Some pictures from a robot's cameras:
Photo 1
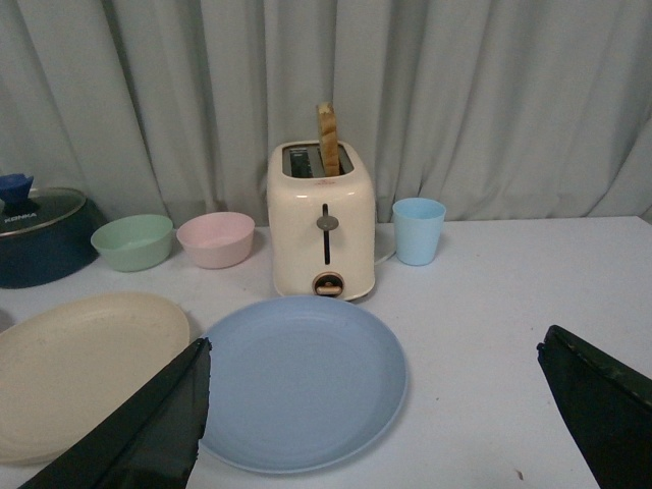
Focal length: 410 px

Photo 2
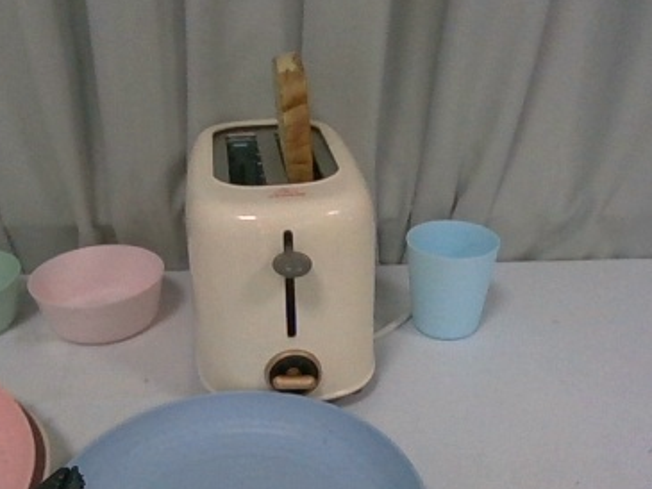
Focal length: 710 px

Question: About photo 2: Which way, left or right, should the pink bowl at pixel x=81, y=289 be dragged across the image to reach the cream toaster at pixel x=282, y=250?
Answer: Right.

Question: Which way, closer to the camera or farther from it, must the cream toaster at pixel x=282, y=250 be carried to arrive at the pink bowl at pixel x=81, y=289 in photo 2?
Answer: Farther.

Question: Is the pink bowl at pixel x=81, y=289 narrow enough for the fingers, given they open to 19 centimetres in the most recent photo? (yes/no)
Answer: Yes.

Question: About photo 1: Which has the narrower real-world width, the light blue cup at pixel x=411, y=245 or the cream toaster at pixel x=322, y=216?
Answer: The light blue cup.

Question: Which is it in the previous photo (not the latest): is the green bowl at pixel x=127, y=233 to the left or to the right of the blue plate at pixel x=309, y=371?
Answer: Left.

